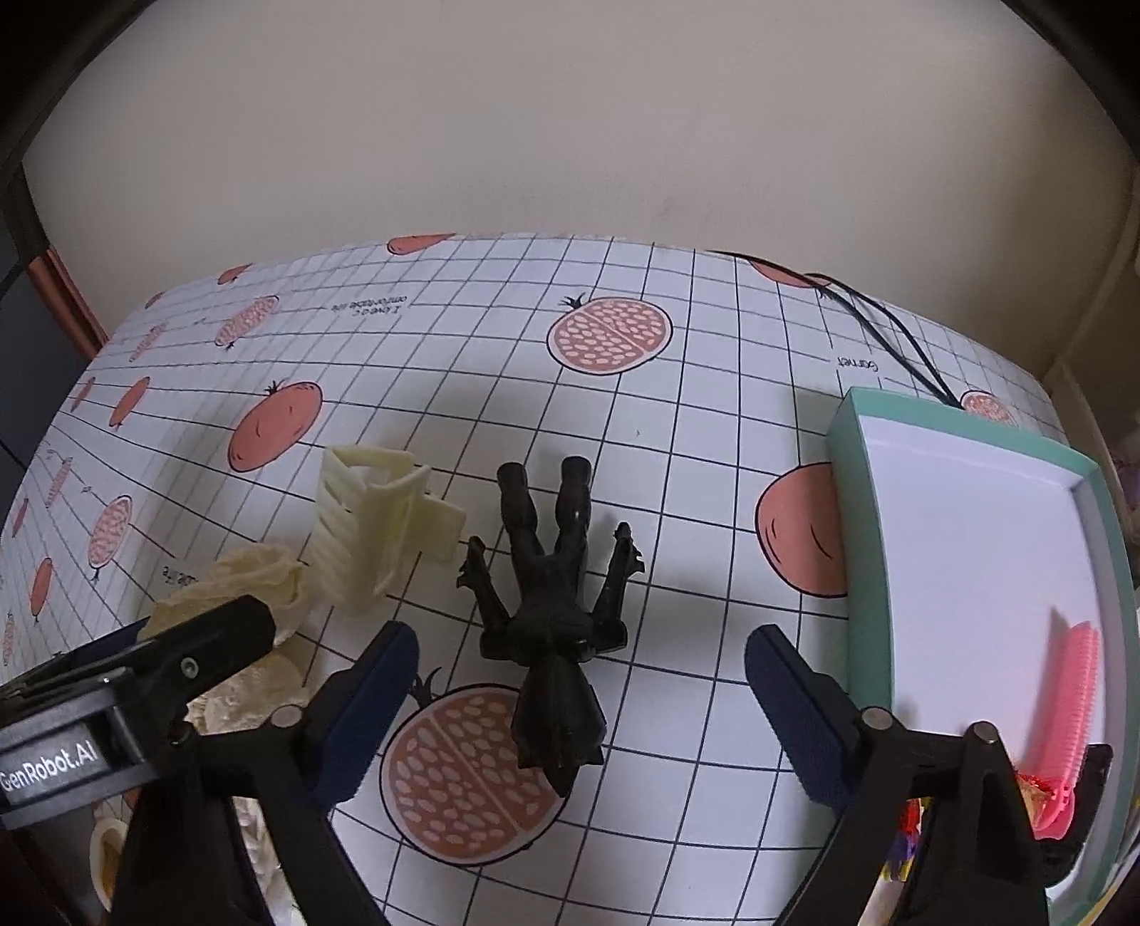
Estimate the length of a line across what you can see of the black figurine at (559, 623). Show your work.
Physical span ≈ 4.7 cm
Opposite edges: (477, 606), (627, 638)
Span in pixels = √((627 − 477)² + (638 − 606)²) = 153 px
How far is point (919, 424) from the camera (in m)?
0.158
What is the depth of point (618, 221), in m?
0.328
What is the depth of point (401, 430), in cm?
19.5
